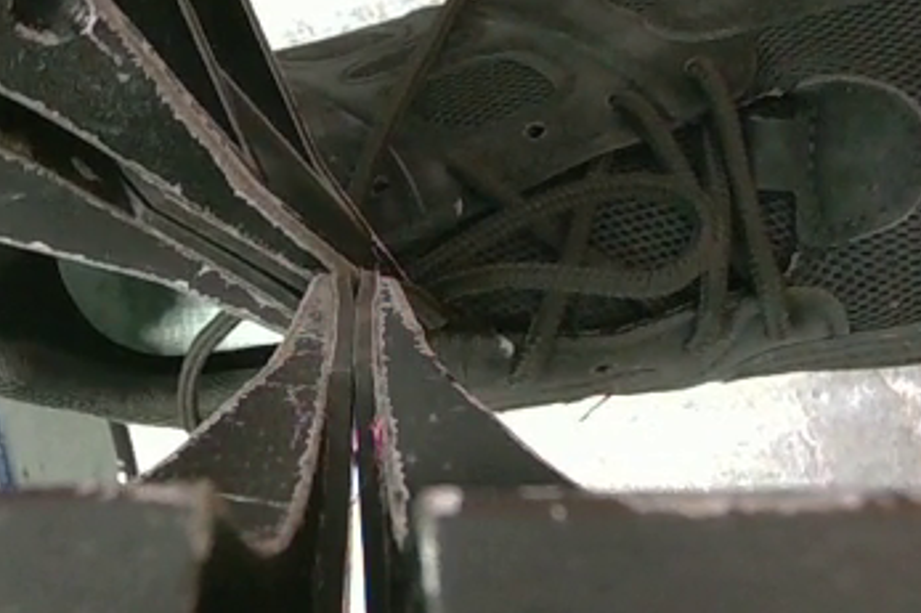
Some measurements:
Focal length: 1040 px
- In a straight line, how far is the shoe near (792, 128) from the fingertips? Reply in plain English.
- Close to 8.4 centimeters.
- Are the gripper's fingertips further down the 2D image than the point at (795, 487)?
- No.
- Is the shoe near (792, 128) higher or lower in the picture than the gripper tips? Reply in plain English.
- In the picture, the shoe near (792, 128) appears higher than the gripper tips.
